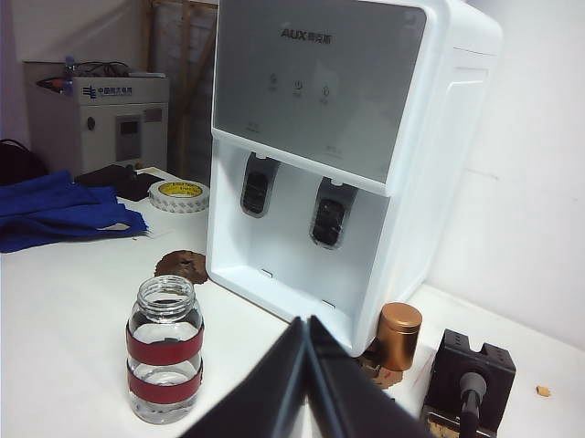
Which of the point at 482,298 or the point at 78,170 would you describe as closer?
the point at 482,298

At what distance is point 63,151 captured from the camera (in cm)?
176.1

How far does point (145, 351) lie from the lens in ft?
1.108

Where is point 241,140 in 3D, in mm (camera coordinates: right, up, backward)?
(-61, 84, -454)

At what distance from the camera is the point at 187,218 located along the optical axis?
738 mm

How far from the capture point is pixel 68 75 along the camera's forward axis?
65.18 inches

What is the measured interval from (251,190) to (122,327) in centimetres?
21.3

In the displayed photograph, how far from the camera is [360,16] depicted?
0.359m

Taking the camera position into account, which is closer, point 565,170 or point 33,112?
point 565,170

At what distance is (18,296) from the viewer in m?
0.494

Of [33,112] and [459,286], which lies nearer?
[459,286]

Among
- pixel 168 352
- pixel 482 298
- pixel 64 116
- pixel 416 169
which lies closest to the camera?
pixel 168 352

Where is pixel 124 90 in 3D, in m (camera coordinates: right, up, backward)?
(-0.724, 0.534, -1.749)

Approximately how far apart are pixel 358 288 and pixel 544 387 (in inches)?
9.75

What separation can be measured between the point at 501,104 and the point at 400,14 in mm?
280

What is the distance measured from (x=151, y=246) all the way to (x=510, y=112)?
541 mm

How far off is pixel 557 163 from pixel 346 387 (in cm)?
57.7

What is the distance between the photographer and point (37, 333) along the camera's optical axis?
443 millimetres

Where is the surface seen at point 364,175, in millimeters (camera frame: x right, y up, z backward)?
(64, 41, -397)

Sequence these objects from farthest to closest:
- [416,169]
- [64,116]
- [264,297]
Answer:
1. [64,116]
2. [264,297]
3. [416,169]

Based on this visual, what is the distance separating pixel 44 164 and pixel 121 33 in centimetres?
75.6

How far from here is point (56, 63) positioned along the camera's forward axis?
185.5 cm

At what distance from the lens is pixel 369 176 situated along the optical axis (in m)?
0.395
